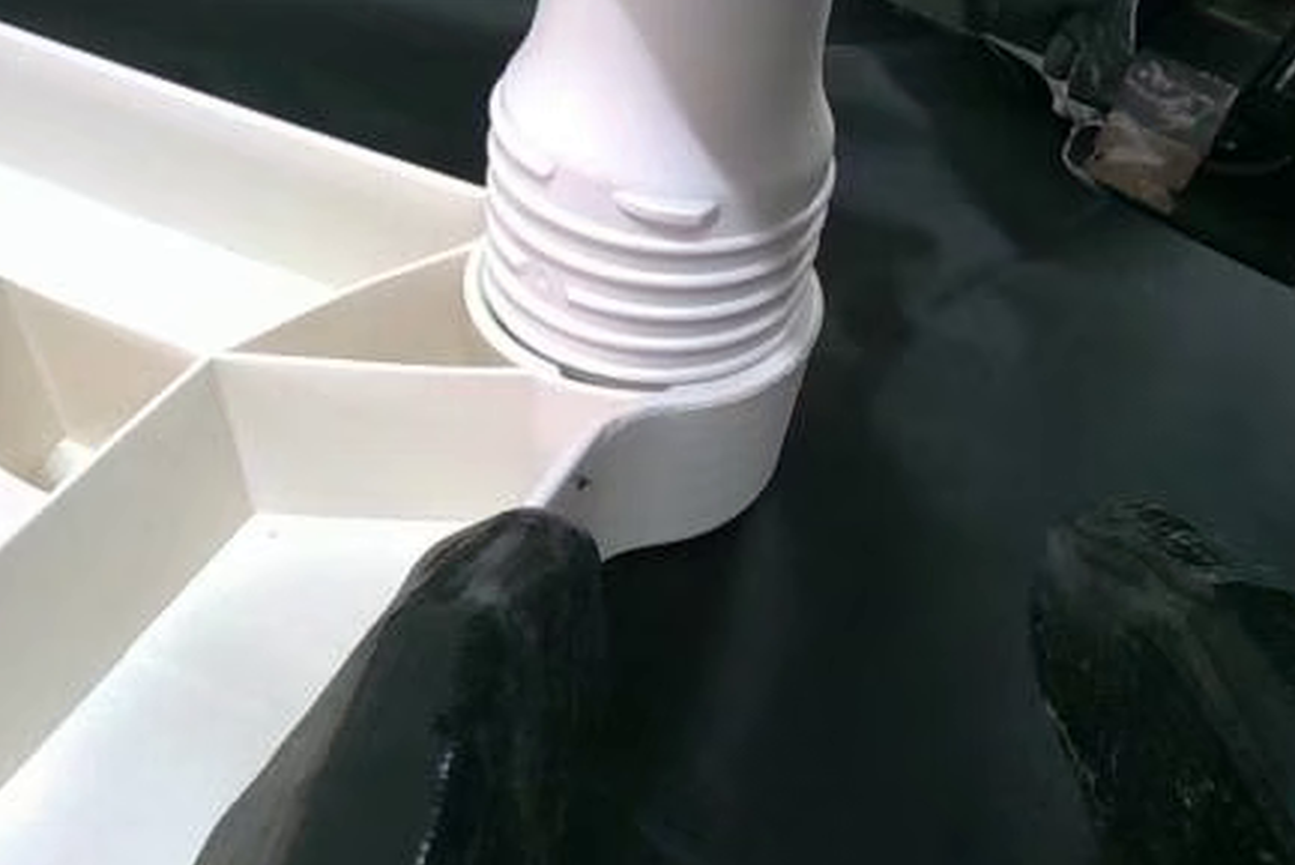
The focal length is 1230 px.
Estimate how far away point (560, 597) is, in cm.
8.8
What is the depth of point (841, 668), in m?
0.201
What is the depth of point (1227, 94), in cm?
10.3
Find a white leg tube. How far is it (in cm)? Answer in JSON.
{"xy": [662, 121], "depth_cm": 16.4}
